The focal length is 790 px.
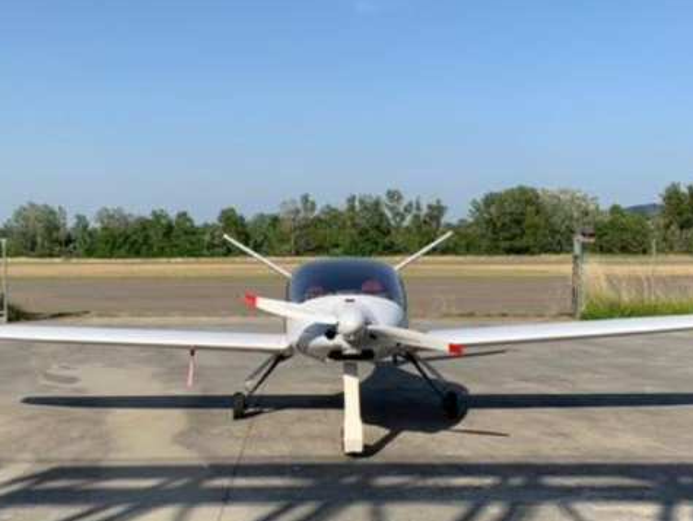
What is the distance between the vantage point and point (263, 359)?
14278mm

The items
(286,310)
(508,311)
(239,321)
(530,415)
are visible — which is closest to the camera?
(286,310)

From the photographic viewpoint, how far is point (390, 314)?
770 centimetres

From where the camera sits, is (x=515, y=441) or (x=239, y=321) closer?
(x=515, y=441)

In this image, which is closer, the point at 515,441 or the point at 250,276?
the point at 515,441

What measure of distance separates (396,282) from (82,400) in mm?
4335

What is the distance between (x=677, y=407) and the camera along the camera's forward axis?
377 inches

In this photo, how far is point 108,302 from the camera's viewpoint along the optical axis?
95.5 feet

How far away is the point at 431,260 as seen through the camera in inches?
3003

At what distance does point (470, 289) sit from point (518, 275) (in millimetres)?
14550

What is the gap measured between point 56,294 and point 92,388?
25.5m

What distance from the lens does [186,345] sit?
27.9 feet

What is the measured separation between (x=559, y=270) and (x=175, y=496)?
172 ft

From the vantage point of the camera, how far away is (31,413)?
898 cm

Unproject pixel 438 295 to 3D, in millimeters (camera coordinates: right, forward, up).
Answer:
(3696, 32126, -1437)

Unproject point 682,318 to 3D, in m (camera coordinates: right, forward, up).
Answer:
(4.01, 9.62, -0.71)

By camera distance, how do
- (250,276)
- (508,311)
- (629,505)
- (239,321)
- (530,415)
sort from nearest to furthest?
1. (629,505)
2. (530,415)
3. (239,321)
4. (508,311)
5. (250,276)

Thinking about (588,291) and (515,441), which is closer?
(515,441)

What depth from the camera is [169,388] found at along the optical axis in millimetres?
10952

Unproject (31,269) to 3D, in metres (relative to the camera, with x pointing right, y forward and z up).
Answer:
(-26.71, 66.15, -0.76)

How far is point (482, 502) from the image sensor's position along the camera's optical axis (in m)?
5.65

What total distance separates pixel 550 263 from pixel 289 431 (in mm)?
63934

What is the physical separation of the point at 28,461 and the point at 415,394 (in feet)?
17.4
